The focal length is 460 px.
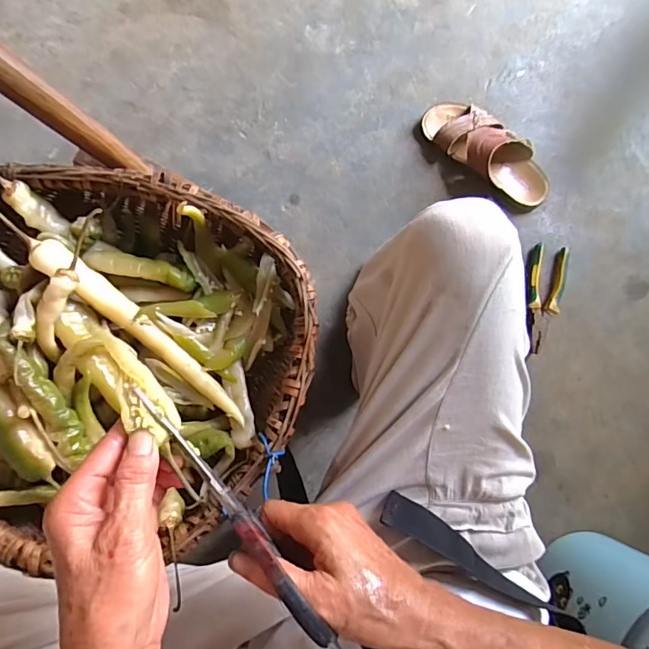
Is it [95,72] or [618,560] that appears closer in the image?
[618,560]

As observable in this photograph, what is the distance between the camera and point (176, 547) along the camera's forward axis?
1.282 feet

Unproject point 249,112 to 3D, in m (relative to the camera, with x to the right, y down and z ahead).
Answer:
(-0.138, -0.390, 0.848)

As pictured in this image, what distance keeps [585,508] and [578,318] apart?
355 mm

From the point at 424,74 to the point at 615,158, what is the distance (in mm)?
385

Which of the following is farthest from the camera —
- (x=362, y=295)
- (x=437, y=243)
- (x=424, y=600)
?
(x=362, y=295)

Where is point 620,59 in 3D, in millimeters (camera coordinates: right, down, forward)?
(538, -483, 840)

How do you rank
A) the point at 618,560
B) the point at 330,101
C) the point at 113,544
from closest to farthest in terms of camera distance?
the point at 113,544, the point at 618,560, the point at 330,101

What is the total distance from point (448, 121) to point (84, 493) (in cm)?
79.4

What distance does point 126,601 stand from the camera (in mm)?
232

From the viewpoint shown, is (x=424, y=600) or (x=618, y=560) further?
(x=618, y=560)

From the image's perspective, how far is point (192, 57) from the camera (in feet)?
2.796

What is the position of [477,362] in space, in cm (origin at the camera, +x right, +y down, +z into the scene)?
(12.3, 3.1, 37.1)

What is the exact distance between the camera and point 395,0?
85.2 cm

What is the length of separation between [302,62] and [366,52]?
0.119 m

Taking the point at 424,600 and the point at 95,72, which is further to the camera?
the point at 95,72

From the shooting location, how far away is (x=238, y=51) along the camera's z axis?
847 millimetres

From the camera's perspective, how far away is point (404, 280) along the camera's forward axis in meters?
0.387

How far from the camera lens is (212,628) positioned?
39.3cm

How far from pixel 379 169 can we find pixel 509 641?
734 mm

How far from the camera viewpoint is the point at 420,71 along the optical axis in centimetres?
84.9

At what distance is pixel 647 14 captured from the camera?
832 mm

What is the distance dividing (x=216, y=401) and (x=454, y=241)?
0.251 meters
